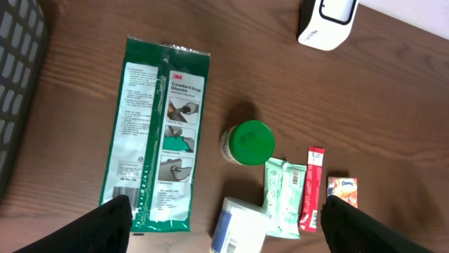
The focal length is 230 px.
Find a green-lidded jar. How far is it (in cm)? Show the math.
Pixel: (247, 140)
Edge pixels: (247, 121), (247, 164)
Apparent size = 164 − 121 = 43 px
Physical size ≈ 6.2 cm
Depth = focal length × physical size ÷ apparent size = 230 × 6.2 ÷ 43 = 33.2 cm
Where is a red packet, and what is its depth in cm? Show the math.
Pixel: (309, 213)
Edge pixels: (307, 230), (316, 147)
Apparent size = √((316 − 307)² + (230 − 147)²) = 83 px
Physical size ≈ 15.7 cm
Depth = focal length × physical size ÷ apparent size = 230 × 15.7 ÷ 83 = 43.5 cm
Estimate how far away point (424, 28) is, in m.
0.570
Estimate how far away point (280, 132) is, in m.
0.440
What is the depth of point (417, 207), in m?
0.504
